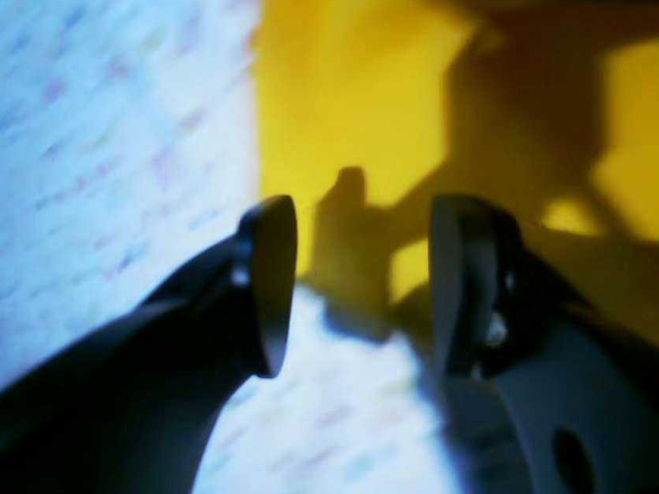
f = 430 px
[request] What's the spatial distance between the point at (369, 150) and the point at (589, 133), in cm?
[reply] I get 7.1 cm.
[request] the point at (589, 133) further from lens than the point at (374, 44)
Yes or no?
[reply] no
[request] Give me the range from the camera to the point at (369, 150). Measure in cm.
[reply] 15.3 cm.
